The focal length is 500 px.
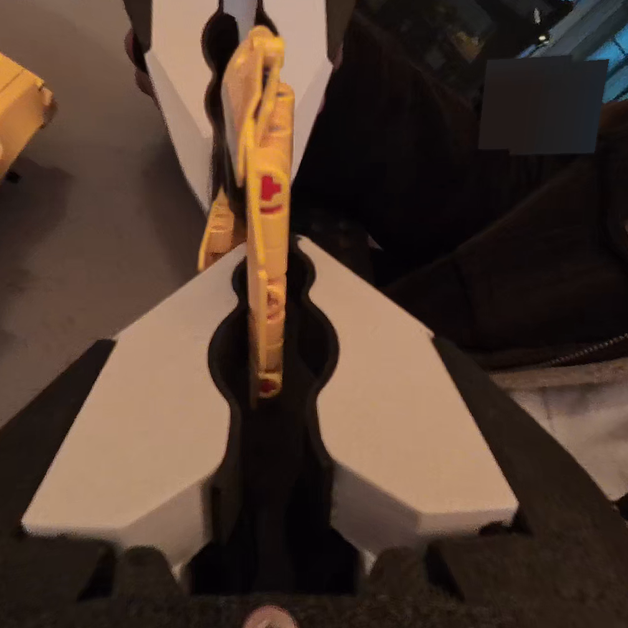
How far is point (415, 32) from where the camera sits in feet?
3.907

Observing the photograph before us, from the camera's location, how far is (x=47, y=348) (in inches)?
7.19

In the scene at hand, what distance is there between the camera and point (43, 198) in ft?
0.725

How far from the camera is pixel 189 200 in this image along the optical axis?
29.8 centimetres

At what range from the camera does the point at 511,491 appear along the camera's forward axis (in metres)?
0.072

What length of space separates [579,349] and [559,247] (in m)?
0.072

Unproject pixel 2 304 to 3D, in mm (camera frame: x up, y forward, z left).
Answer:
(4, 179, 117)

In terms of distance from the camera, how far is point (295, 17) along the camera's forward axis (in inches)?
7.30

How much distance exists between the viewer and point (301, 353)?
0.114m

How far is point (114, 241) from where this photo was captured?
9.30 inches

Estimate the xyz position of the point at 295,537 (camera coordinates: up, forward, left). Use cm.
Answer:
(-7.8, 18.3, 0.8)

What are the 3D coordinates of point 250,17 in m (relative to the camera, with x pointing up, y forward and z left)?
(0.132, 0.213, 0.029)

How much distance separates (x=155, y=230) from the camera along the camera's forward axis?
0.855 feet
